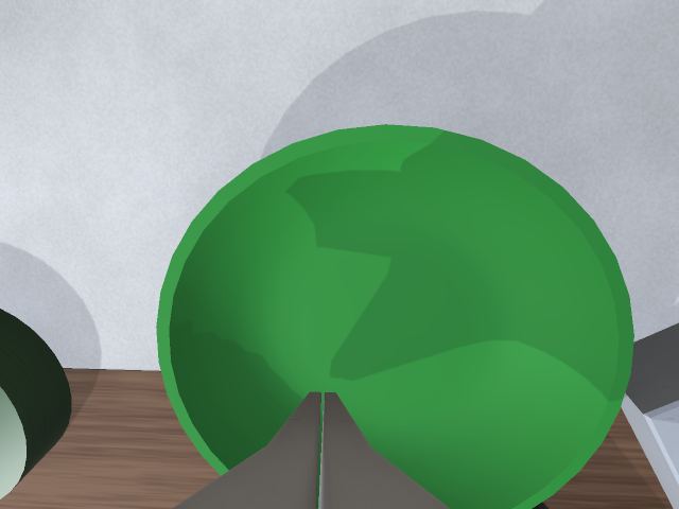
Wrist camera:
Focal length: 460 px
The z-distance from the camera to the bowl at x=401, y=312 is 12 cm.
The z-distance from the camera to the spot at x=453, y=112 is 11 cm.
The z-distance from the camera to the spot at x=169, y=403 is 14 cm.
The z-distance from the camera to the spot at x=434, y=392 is 12 cm.
